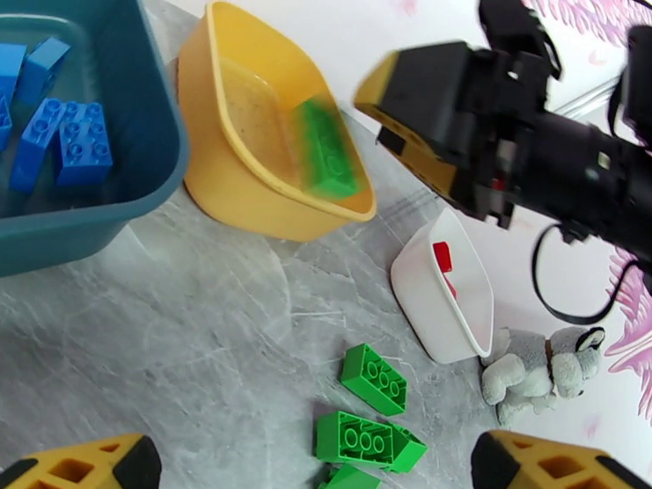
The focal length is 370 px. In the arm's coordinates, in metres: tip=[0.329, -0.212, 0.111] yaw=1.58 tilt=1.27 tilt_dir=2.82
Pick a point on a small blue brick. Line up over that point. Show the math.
Small blue brick: pixel (43, 63)
Going straight down, the gripper lands at: (161, 468)
Offset right in the picture ≈ -0.158 m
Offset up in the picture ≈ 0.161 m
Picture right, in the arm's axes = (cos(yaw), sin(yaw)) = (cos(1.58), sin(1.58)) = (-0.009, 1.000)
Picture up, in the arm's axes = (-sin(yaw), cos(yaw)) = (-1.000, -0.009)
Move = offset right × picture right + offset up × picture up = -0.158 × (-0.009, 1.000) + 0.161 × (-1.000, -0.009) = (-0.160, -0.159) m
Target = tip + move = (0.329, -0.212) + (-0.160, -0.159) = (0.169, -0.371) m
Distance to move = √((-0.160)² + (-0.159)²) = 0.226 m
Lined up before the move (within 0.02 m)? 0.226 ≥ 0.02, so no
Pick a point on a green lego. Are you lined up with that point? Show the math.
Green lego: pixel (368, 375)
Going straight down, the gripper lands at: (161, 468)
Offset right in the picture ≈ 0.143 m
Offset up in the picture ≈ 0.089 m
Picture right, in the arm's axes = (cos(yaw), sin(yaw)) = (cos(1.58), sin(1.58)) = (-0.009, 1.000)
Picture up, in the arm's axes = (-sin(yaw), cos(yaw)) = (-1.000, -0.009)
Move = offset right × picture right + offset up × picture up = 0.143 × (-0.009, 1.000) + 0.089 × (-1.000, -0.009) = (-0.090, 0.142) m
Target = tip + move = (0.329, -0.212) + (-0.090, 0.142) = (0.239, -0.070) m
Distance to move = √((-0.090)² + 0.142²) = 0.168 m
Lined up (within 0.02 m)? 0.168 ≥ 0.02, so no
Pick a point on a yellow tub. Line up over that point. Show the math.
Yellow tub: pixel (244, 75)
Going straight down, the gripper lands at: (161, 468)
Offset right in the picture ≈ -0.020 m (measured in the arm's xy plane; from this camera angle, the point appears right of the landing spot)
Offset up in the picture ≈ 0.377 m
Picture right, in the arm's axes = (cos(yaw), sin(yaw)) = (cos(1.58), sin(1.58)) = (-0.009, 1.000)
Picture up, in the arm's axes = (-sin(yaw), cos(yaw)) = (-1.000, -0.009)
Move = offset right × picture right + offset up × picture up = -0.020 × (-0.009, 1.000) + 0.377 × (-1.000, -0.009) = (-0.377, -0.023) m
Target = tip + move = (0.329, -0.212) + (-0.377, -0.023) = (-0.048, -0.235) m
Distance to move = √((-0.377)² + (-0.023)²) = 0.378 m
Lined up before the move (within 0.02 m)? 0.378 ≥ 0.02, so no
